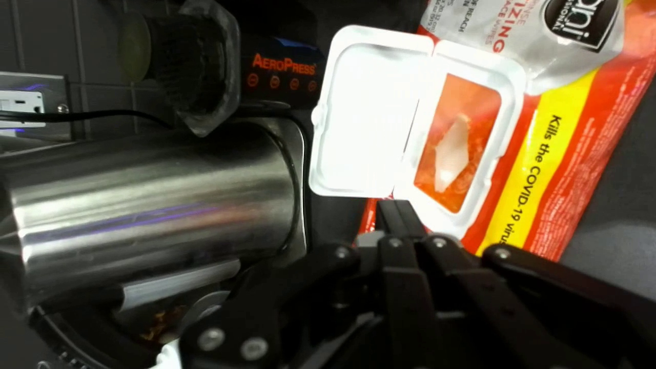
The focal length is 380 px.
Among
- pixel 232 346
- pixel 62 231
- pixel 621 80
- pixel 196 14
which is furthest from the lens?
pixel 196 14

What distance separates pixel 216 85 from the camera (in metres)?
0.264

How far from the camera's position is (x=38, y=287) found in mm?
242

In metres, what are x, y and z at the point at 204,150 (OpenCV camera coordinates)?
(-0.109, -0.030, 0.331)

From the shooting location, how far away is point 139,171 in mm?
295

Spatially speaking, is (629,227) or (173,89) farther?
(173,89)

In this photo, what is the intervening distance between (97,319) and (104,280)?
0.027m

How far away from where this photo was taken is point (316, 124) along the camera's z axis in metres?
0.236

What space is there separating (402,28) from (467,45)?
10.4 centimetres

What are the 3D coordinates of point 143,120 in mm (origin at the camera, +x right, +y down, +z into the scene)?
(-208, -72, 423)

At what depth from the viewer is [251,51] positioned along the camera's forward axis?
0.288 m

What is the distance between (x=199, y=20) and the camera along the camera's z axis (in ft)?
0.872

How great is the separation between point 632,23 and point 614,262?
0.143 meters

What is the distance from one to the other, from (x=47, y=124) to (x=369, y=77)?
319 mm

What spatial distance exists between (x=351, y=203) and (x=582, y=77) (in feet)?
0.713

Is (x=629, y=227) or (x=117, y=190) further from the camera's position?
(x=117, y=190)

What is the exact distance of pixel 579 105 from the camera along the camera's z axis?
187mm

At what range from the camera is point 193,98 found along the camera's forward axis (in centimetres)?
26.6

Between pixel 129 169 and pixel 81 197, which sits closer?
pixel 81 197

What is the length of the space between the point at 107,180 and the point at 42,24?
198 mm

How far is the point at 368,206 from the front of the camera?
11.43 inches

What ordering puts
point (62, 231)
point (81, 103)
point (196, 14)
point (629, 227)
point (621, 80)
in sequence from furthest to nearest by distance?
point (81, 103)
point (196, 14)
point (62, 231)
point (629, 227)
point (621, 80)

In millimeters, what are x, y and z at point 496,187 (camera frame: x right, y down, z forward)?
(93, 1, 208)
